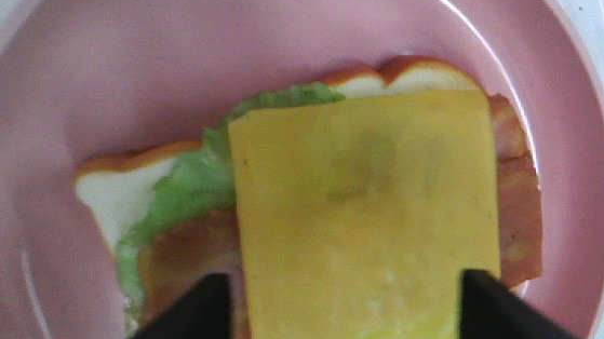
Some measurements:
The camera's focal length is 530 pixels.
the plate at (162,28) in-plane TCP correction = Left by 5.1 centimeters / up by 5.6 centimeters.
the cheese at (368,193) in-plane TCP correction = Right by 0.8 centimeters / up by 1.1 centimeters.
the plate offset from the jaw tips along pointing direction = 5.8 centimeters.
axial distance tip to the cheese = 4.0 centimeters.
